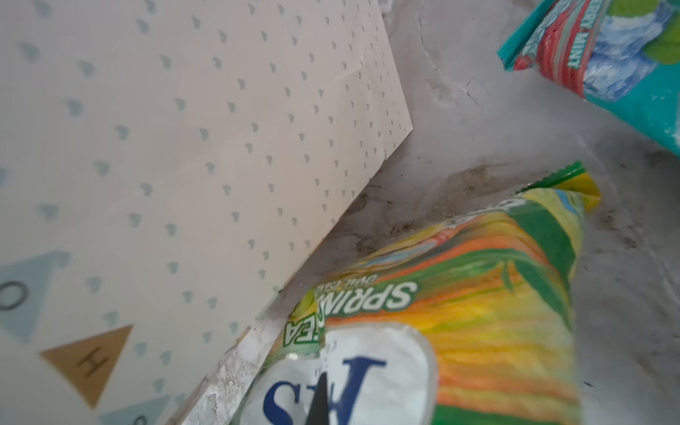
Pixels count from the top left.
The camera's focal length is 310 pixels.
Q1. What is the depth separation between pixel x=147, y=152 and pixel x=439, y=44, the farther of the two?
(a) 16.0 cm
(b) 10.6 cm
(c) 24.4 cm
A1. (a)

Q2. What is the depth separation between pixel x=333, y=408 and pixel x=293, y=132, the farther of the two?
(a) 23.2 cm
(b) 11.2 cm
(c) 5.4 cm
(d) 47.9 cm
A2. (c)

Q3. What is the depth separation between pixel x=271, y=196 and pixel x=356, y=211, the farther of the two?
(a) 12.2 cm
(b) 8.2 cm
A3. (a)

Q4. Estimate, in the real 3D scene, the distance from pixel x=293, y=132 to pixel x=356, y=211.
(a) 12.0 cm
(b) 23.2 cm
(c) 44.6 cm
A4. (a)

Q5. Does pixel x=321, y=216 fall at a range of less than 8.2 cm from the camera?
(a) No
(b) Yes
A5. (a)

